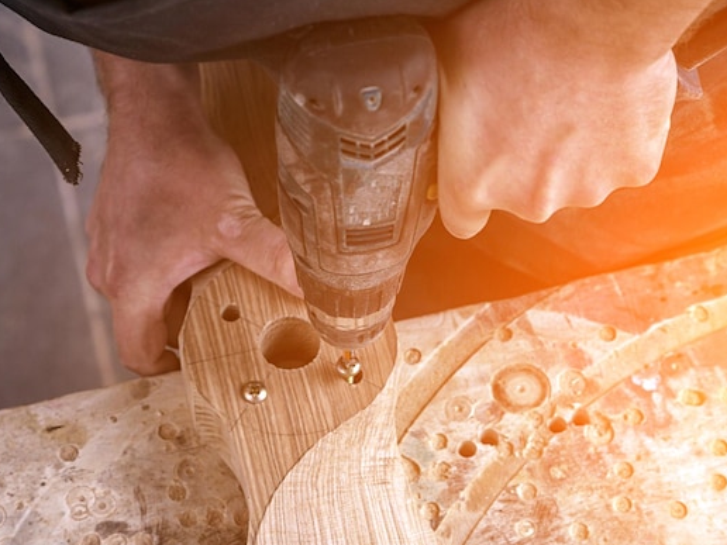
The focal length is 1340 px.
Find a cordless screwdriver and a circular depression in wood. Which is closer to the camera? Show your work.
Cordless screwdriver: pixel (355, 169), depth ≈ 65.2 cm
Circular depression in wood: pixel (289, 342), depth ≈ 83.4 cm
Depths: 65.2 < 83.4
Closer: cordless screwdriver
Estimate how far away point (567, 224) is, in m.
0.993
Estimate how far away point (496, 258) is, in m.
1.061
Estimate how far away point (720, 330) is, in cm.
89.8
